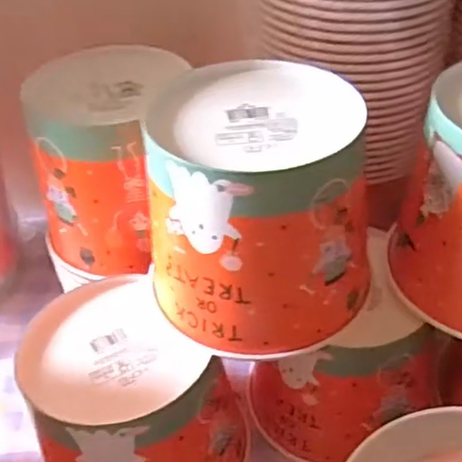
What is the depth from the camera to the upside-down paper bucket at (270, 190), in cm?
39.8
